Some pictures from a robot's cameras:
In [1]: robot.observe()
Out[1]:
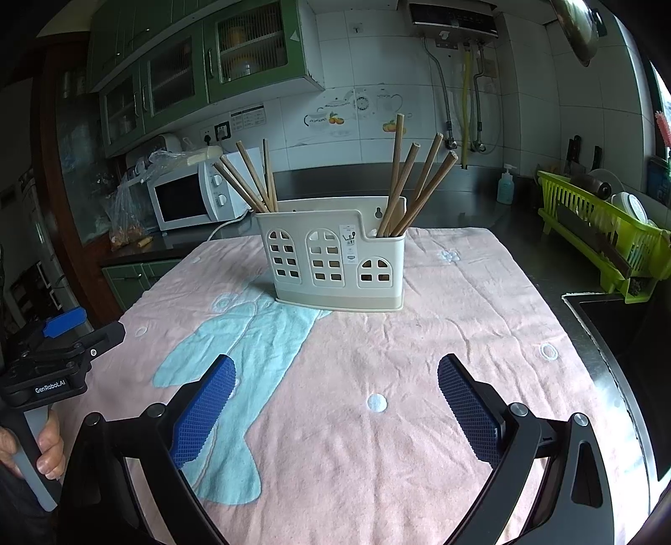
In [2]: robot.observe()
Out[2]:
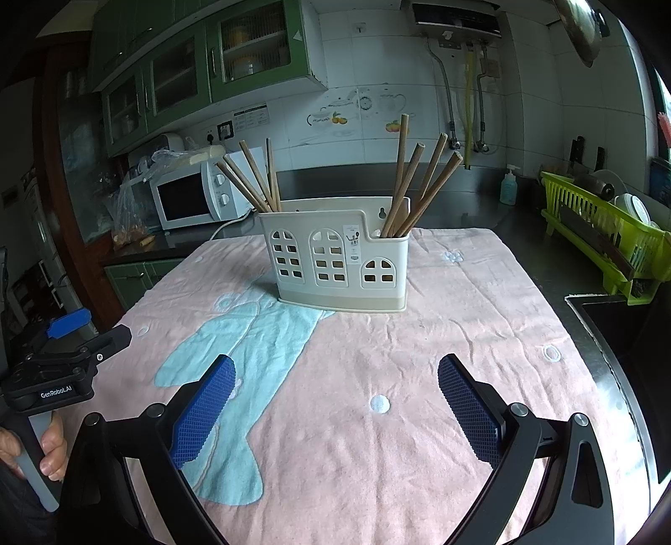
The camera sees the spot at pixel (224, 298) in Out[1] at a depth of 422mm.
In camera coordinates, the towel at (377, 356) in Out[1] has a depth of 282mm.
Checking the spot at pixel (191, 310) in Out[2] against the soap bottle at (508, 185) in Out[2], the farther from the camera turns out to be the soap bottle at (508, 185) in Out[2].
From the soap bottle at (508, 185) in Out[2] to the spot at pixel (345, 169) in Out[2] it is 687mm.
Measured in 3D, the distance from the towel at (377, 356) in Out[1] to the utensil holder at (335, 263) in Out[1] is 126mm.
